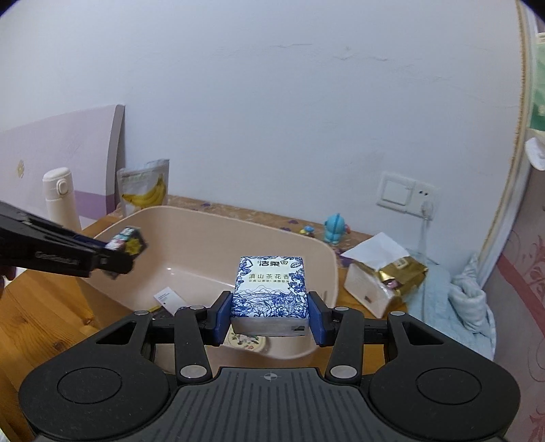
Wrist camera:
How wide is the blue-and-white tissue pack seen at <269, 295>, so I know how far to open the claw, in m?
0.040 m.
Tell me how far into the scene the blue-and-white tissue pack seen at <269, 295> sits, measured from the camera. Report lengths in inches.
5.4 in.
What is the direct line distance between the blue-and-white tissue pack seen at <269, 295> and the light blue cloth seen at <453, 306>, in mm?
577 mm.
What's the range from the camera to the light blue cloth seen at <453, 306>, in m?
0.483 m.
